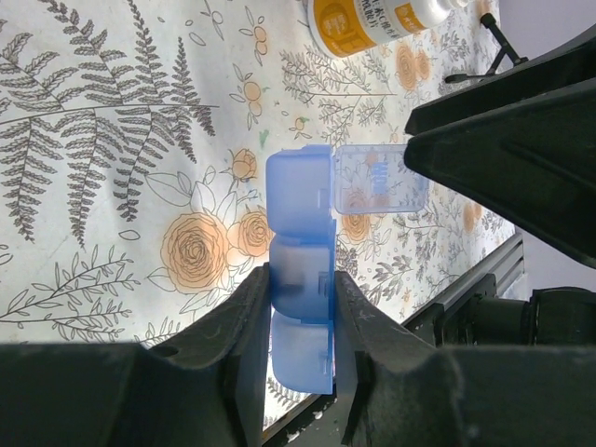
pixel x=548, y=323 distance to camera	403 millimeters.
pixel x=526, y=285 z-depth	722 millimeters.
farthest of pixel x=498, y=284 and pixel x=211, y=317	Pixel x=498, y=284.
nearer the camera, pixel x=63, y=91 or pixel x=247, y=389	Pixel x=247, y=389.
